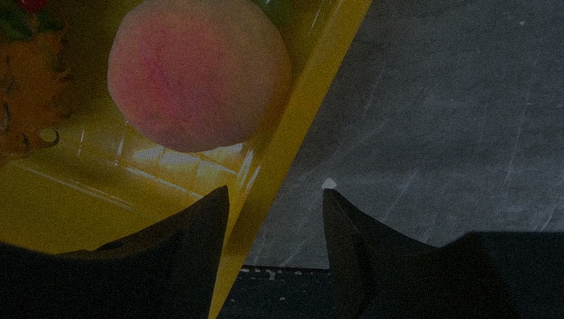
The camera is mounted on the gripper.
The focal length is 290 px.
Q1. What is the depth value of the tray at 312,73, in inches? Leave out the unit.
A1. 4.3

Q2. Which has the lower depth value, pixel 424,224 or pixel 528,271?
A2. pixel 528,271

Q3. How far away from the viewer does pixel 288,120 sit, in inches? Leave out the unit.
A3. 4.6

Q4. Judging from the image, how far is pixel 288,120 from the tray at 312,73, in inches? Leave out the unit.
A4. 0.8

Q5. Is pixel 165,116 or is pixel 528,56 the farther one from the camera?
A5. pixel 528,56

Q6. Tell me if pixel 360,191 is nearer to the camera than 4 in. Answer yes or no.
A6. No

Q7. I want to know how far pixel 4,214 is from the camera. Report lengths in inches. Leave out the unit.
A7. 6.5

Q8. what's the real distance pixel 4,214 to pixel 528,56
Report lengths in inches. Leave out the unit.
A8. 12.3

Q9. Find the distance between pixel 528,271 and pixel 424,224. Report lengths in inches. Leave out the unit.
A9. 7.5

